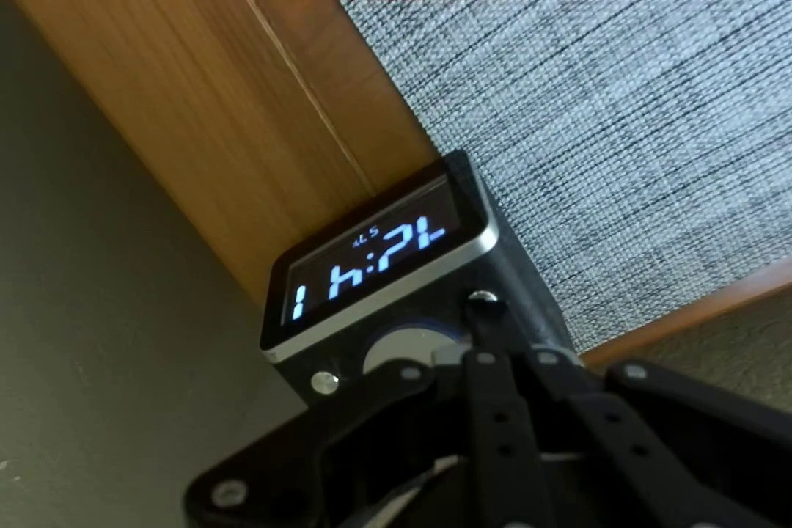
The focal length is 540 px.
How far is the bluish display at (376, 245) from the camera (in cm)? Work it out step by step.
True size ≈ 7.8 cm
Endpoints: (287, 299), (453, 200)
Apparent size = √((453 - 287)² + (299 - 200)²) = 193 px
Depth = focal length · true size / apparent size = 540 · 7.8 / 193 = 21.8 cm
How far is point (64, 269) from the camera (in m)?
0.457
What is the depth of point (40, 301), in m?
0.428
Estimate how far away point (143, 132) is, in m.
0.230
